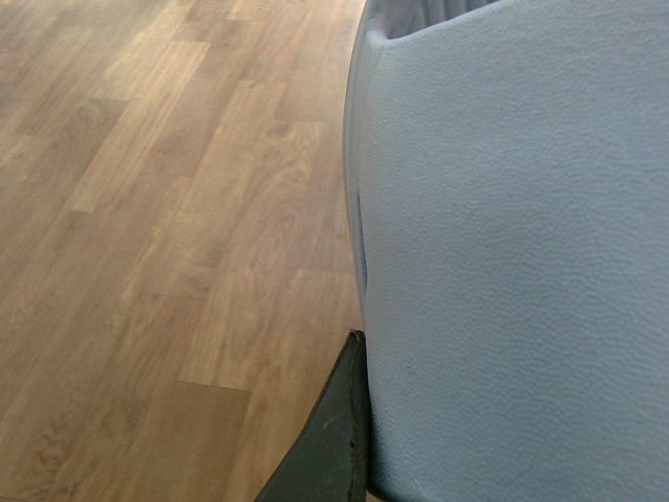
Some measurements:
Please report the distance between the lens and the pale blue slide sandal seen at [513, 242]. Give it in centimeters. 6.0
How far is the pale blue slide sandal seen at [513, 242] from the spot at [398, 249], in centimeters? 1.8
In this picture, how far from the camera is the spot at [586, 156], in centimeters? 5.7
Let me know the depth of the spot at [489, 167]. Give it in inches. 2.4
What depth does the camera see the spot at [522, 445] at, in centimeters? 6.0
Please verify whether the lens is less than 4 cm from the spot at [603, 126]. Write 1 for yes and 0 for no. 0
